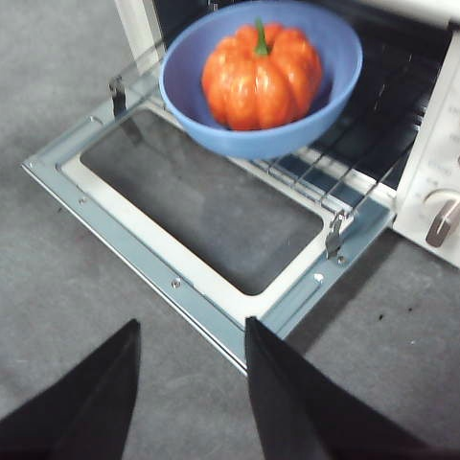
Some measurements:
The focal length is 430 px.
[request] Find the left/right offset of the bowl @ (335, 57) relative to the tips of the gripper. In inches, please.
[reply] 3.8 in right
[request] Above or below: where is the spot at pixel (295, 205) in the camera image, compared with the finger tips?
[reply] above
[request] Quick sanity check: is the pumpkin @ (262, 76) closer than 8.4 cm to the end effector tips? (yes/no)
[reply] no
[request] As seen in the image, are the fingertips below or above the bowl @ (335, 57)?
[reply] below
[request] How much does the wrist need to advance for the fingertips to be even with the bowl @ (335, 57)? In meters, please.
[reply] 0.210 m
